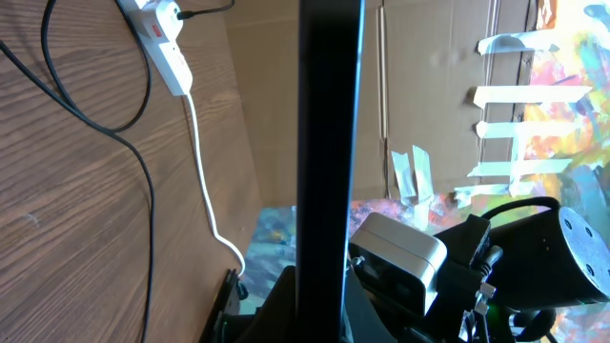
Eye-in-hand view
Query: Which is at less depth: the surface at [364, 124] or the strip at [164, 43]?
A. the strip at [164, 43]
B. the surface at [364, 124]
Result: A
